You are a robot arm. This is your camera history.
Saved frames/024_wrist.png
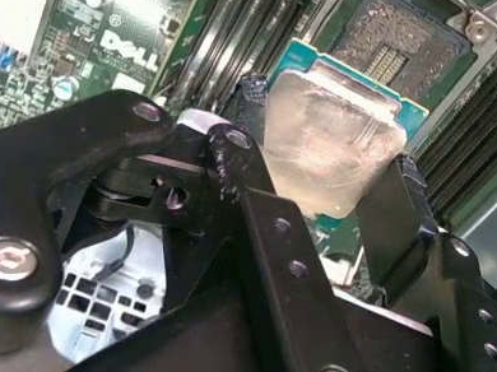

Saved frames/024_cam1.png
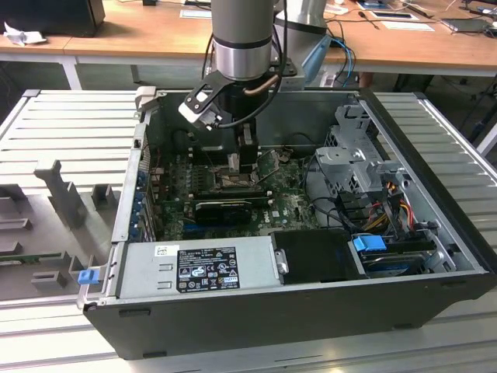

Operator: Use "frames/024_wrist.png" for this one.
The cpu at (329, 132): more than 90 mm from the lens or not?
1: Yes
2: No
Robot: 1
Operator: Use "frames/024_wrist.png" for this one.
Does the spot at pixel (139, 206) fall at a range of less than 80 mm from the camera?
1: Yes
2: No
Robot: 2
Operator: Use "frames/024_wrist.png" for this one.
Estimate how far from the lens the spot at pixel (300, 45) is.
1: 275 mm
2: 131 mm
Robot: 2
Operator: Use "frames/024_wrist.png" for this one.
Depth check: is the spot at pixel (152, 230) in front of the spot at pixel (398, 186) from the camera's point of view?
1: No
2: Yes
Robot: 1
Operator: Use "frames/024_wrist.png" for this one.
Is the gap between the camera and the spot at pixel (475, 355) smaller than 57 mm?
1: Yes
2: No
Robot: 2
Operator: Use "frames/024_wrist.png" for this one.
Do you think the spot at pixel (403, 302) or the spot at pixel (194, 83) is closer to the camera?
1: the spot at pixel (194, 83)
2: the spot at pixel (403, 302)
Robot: 2
